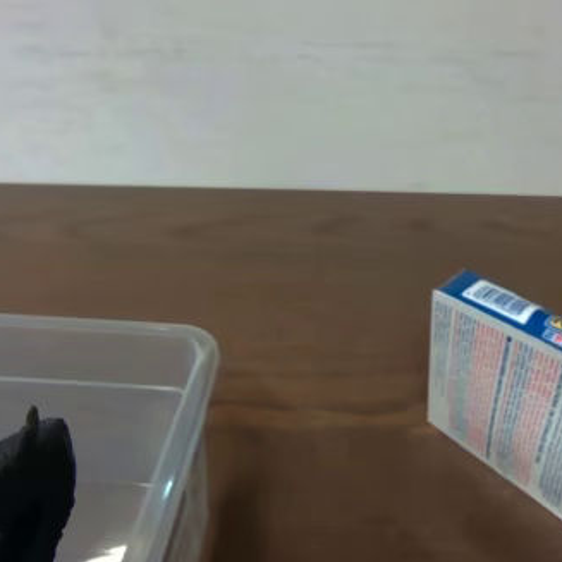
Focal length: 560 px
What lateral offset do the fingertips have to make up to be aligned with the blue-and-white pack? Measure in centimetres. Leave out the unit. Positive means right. 8.7
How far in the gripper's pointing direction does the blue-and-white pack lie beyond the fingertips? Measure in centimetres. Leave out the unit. 13.0
